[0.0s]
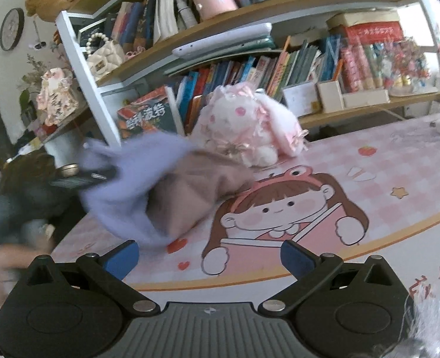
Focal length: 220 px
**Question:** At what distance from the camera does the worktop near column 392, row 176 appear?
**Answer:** 25 cm.

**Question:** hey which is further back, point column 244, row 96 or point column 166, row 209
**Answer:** Point column 244, row 96.

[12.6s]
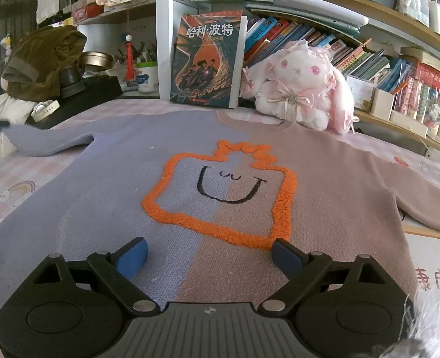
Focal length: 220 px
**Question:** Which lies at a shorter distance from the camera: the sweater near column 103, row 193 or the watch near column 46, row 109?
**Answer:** The sweater.

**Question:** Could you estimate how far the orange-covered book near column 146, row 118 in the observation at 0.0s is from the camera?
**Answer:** 49 cm.

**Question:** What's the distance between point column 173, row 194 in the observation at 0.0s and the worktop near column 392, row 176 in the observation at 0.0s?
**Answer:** 32 cm.

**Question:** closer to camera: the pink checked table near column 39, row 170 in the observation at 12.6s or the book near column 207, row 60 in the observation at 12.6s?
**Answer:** The pink checked table.

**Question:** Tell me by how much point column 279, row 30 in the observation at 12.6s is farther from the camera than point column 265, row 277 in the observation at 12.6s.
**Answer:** 31 cm.

